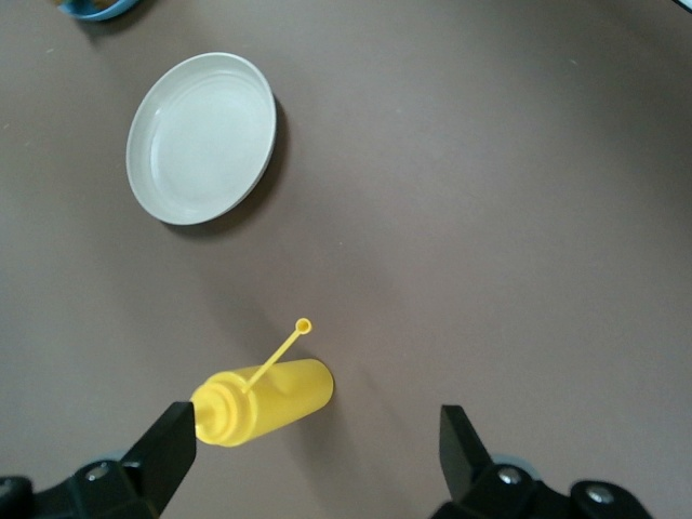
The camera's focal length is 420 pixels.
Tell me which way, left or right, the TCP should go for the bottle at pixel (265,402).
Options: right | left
left
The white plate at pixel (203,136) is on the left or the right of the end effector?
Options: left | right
left
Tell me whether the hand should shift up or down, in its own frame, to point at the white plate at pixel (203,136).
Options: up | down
up
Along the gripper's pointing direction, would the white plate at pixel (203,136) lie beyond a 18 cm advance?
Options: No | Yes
Yes
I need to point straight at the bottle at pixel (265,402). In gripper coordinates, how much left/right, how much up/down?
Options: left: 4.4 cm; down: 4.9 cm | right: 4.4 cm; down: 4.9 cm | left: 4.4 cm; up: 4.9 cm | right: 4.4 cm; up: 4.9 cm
left: 4.4 cm; down: 4.9 cm
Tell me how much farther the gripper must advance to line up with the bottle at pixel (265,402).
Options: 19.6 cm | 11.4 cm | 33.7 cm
11.4 cm
